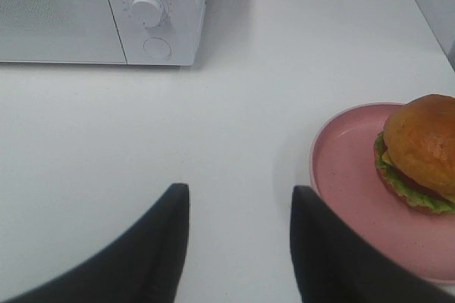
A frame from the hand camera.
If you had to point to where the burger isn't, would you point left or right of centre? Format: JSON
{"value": "left"}
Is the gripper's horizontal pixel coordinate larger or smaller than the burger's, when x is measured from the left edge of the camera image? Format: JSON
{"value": "smaller"}
